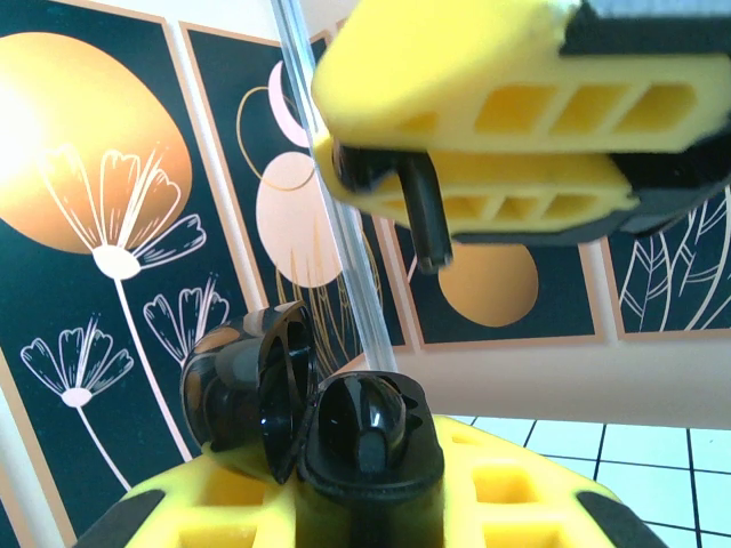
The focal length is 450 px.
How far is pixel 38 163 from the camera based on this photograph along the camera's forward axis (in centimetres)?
49.3

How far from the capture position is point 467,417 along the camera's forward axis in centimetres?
78.7

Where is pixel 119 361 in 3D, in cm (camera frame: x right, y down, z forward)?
(-29.1, 10.1, 53.5)

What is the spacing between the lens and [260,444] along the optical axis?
6.2 cm

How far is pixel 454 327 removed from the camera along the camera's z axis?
0.845 metres

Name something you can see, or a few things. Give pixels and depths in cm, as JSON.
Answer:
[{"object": "black earbud", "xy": [424, 216], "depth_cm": 7.5}, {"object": "black charging case", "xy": [363, 440], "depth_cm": 6.3}]

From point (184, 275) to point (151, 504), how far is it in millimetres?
599

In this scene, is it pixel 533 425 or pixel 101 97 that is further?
pixel 533 425

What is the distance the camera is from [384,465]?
0.062 metres

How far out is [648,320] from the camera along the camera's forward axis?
66.3 centimetres

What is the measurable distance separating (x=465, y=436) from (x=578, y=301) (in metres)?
0.711

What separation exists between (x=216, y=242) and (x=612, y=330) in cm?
62.0

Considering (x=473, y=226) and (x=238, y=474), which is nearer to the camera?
(x=238, y=474)

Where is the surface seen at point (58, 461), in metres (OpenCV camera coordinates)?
(-0.321, 0.195, 0.472)

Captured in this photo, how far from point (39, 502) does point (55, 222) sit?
0.966 ft

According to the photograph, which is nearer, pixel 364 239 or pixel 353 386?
pixel 353 386

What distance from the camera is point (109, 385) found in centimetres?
52.2

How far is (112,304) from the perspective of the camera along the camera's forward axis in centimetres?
53.7
